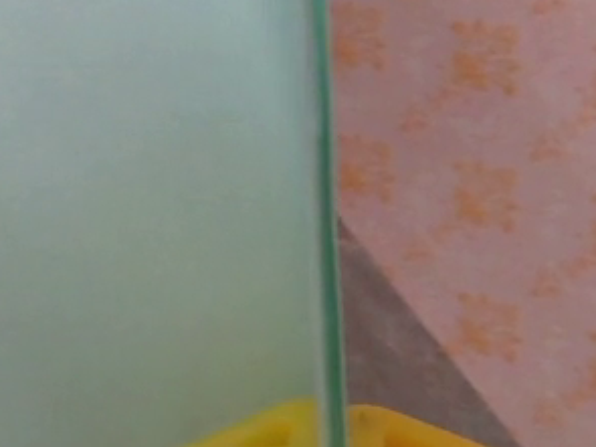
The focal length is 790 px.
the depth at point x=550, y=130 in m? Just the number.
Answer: 0.489
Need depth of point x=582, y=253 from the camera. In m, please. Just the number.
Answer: 0.503
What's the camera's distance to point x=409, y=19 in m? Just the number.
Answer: 0.518
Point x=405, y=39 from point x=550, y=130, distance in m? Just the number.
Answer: 0.115
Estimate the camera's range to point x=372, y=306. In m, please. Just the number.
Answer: 0.554
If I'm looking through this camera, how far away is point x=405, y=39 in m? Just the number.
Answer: 0.524
